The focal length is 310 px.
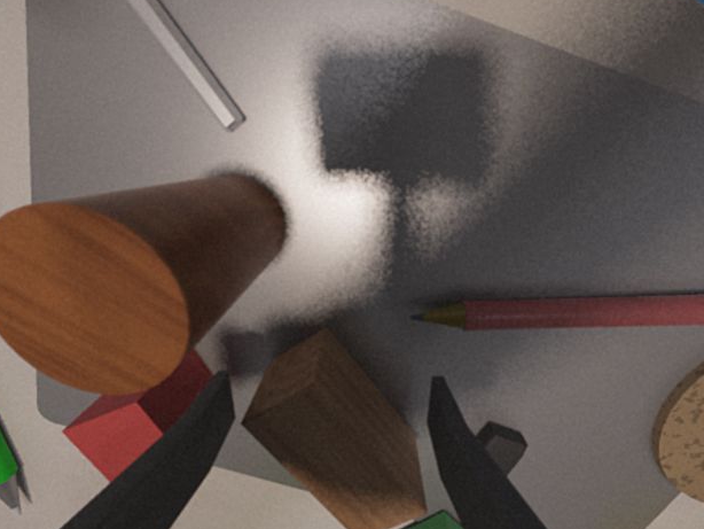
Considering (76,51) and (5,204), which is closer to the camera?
(76,51)

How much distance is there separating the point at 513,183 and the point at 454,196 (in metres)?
0.021

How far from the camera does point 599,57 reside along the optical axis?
3.89 inches

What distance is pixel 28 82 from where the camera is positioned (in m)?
0.109

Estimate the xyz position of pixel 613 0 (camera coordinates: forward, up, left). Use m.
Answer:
(0.094, 0.081, -0.080)

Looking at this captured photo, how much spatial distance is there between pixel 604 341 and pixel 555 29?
0.392 ft

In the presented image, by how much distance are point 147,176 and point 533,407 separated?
0.191m

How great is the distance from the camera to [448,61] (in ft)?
0.329

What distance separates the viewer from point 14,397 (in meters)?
0.161

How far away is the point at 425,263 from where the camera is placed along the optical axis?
12.4 cm

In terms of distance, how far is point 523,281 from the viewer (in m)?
0.124

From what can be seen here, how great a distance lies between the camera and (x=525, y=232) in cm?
11.8

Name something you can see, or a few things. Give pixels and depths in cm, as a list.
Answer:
- USB stick [503,445]: 14.2 cm
- cylinder [126,277]: 5.5 cm
- marker [580,312]: 11.6 cm
- block [338,436]: 10.9 cm
- cube [135,418]: 11.2 cm

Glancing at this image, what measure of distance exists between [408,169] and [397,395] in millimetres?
101

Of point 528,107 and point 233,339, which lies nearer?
point 528,107

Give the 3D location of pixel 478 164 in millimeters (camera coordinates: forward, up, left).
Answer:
(110, 36, -45)

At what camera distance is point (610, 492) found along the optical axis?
160mm

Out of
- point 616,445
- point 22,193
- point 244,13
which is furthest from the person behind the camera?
point 616,445
